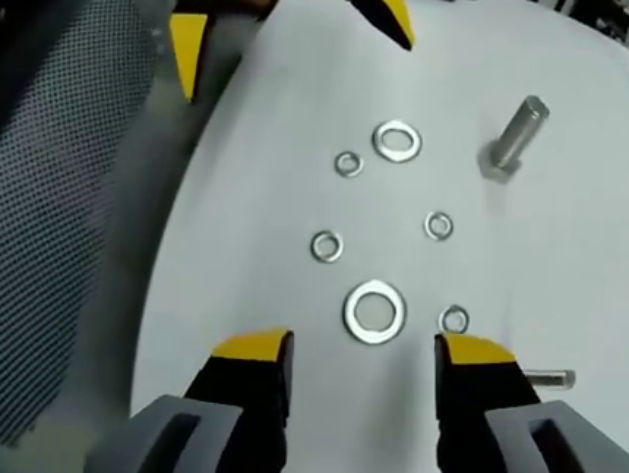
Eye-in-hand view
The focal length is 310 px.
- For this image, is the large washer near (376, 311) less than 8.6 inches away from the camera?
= yes
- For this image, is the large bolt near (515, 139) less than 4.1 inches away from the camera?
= no
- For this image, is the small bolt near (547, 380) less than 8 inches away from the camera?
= yes
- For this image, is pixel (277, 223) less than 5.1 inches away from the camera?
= no
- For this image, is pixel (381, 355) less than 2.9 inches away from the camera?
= no
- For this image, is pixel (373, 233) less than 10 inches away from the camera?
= yes
